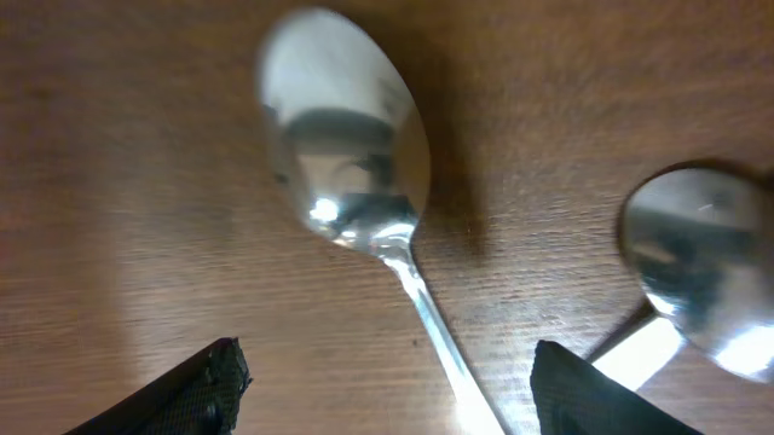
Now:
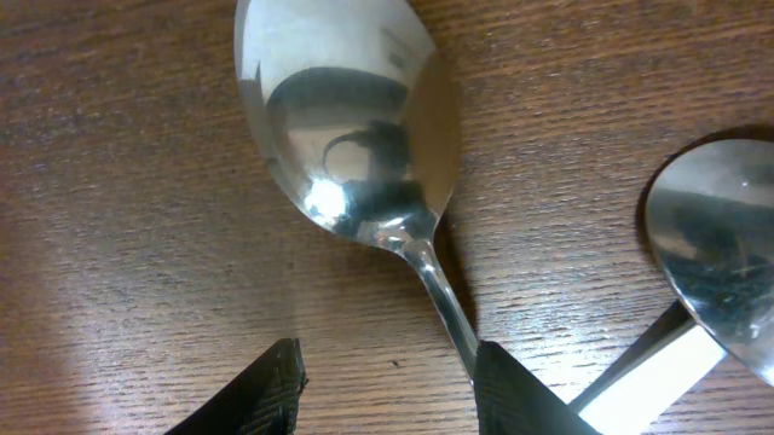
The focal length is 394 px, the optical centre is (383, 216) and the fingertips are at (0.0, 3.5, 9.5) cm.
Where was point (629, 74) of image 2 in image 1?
[613, 114]
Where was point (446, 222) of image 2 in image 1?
[463, 227]
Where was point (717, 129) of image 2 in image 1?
[683, 160]
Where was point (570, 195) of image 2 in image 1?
[563, 208]
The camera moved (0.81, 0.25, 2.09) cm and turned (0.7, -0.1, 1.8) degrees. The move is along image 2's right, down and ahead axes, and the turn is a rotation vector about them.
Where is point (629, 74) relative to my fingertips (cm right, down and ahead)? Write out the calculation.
In image 1: (613, 114)
Lens distortion: small
With the camera's turn undone = (613, 114) rotated by (-0.7, 0.1, -1.8) degrees = (610, 112)
Shift in y = 112 − 74 = 38 px
Pixels from centre = 112 − 216 = -104 px
Depth = (focal length × move down − pixels from centre × move ahead) / shift = (394 × 0.25 − (-104) × 2.09) / 38 = (98.5 − (-217.36)) / 38 = 315.86 / 38 = 8.3 cm
Right of the camera = (x − centre x) × depth / focal length = (629 − 383) × 8.3 / 394 = 5.2 cm
Down from the camera = (y − centre y) × depth / focal length = (74 − 216) × 8.3 / 394 = -3.0 cm
From the fingertips = (right, down, depth) − fingertips = (5.2, -3.0, 8.3) − (0.0, 3.5, 9.5) = (5.2, -6.5, -1.2) cm
Between the fingers? no
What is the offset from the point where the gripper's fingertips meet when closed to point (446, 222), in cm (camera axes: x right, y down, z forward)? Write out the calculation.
In image 1: (463, 227)
Lens distortion: small
With the camera's turn undone = (463, 227) rotated by (-0.7, 0.1, -1.8) degrees = (464, 229)
Shift in x = 464 − 446 = 18 px
Pixels from centre = 464 − 383 = 81 px
Depth = (focal length × move right − pixels from centre × move ahead) / shift = (394 × 0.81 − 81 × 2.09) / 18 = (319.14 − 169.29) / 18 = 149.85 / 18 = 8.3 cm
Right of the camera = (x − centre x) × depth / focal length = (446 − 383) × 8.3 / 394 = 1.3 cm
Down from the camera = (y − centre y) × depth / focal length = (222 − 216) × 8.3 / 394 = 0.1 cm
From the fingertips = (right, down, depth) − fingertips = (1.3, 0.1, 8.3) − (0.0, 3.5, 9.5) = (1.3, -3.4, -1.2) cm
Between the fingers? no
